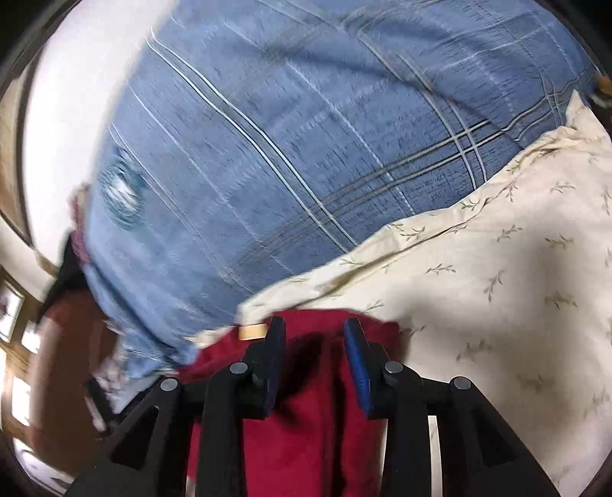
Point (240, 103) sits 0.184 m from the camera.
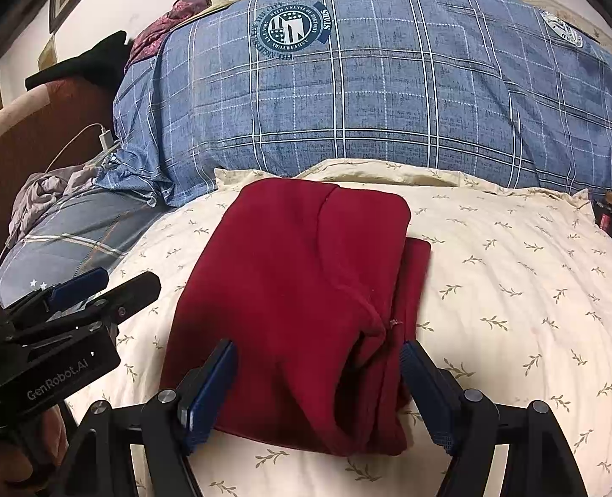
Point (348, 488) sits 0.117 m from the camera.
